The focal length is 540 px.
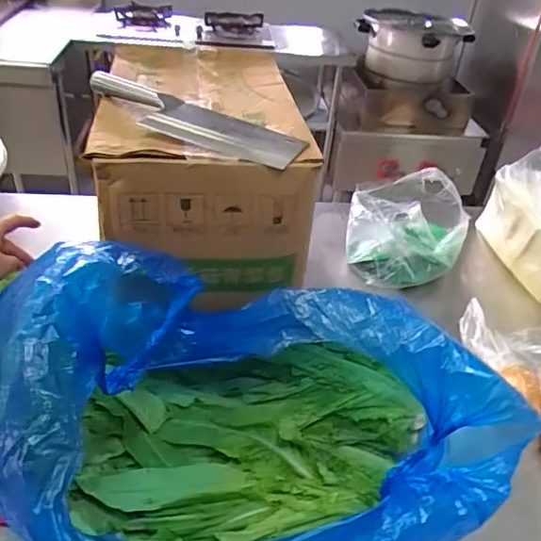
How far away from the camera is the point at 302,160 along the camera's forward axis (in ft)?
2.10

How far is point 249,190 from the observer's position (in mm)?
635

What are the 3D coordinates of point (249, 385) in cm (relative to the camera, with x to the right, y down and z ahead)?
(-2.6, 14.1, 65.3)

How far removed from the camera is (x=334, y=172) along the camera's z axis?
2722 mm

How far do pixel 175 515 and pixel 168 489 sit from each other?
31 millimetres

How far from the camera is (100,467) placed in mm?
592

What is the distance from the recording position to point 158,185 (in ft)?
2.04

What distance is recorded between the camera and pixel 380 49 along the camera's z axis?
7.900 ft

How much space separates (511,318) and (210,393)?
68.0 cm

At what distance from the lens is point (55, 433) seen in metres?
0.35

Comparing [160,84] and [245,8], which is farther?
[245,8]

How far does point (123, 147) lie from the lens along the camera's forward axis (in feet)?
2.03

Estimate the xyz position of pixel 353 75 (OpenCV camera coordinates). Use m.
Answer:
(0.391, -0.913, 2.511)

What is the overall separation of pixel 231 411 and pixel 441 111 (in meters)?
2.19

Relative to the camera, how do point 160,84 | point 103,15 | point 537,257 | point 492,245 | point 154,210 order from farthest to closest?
point 103,15
point 492,245
point 537,257
point 160,84
point 154,210

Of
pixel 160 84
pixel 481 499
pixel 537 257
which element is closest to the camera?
pixel 481 499

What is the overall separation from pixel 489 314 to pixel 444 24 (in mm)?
1746

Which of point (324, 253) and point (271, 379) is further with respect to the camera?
point (324, 253)

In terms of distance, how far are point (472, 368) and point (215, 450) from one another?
0.946 ft

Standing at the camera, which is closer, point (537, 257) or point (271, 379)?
point (271, 379)

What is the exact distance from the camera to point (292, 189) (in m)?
0.64

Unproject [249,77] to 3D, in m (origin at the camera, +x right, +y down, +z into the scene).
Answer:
(-0.035, -0.320, 0.888)

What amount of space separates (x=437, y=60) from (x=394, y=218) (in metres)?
1.64
